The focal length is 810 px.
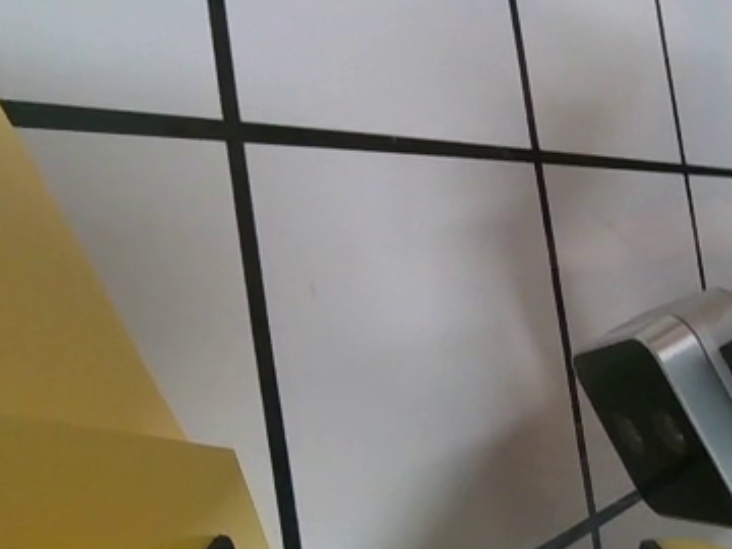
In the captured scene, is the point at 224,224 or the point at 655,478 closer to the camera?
the point at 224,224

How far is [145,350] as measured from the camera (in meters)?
0.129

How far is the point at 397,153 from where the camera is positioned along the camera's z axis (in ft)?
0.582

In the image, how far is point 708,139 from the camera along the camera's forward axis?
30.9cm

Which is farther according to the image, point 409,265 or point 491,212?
point 491,212

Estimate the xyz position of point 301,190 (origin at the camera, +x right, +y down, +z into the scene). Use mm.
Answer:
(-12, -16, 156)

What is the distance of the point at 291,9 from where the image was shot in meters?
0.161

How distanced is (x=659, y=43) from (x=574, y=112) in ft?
0.256

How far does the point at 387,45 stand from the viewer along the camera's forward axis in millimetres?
180

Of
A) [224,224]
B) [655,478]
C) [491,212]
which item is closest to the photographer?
[224,224]

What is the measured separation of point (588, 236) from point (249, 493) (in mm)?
135

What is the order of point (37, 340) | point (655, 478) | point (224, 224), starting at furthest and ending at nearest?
1. point (655, 478)
2. point (224, 224)
3. point (37, 340)

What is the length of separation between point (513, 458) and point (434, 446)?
0.095 ft

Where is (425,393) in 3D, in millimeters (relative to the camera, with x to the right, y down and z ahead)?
(13, 26, 173)

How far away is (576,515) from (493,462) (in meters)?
0.039

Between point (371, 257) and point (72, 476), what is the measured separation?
0.073 meters

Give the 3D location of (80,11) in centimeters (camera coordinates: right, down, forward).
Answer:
(-4.5, -4.1, 12.9)

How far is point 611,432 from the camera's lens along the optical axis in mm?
180

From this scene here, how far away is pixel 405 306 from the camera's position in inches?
6.77

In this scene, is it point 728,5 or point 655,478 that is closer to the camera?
point 655,478

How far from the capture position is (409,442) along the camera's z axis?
0.548ft

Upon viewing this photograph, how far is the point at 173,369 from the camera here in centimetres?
13.2
